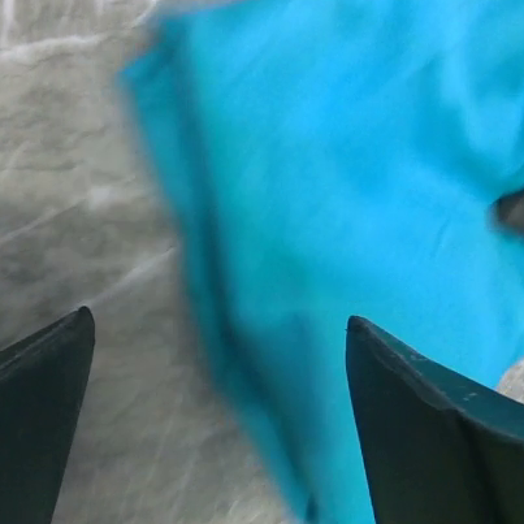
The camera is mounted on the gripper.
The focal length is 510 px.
Input: Which way must you shift to be aligned with the teal cloth at (338, 118): left or right?
Output: right
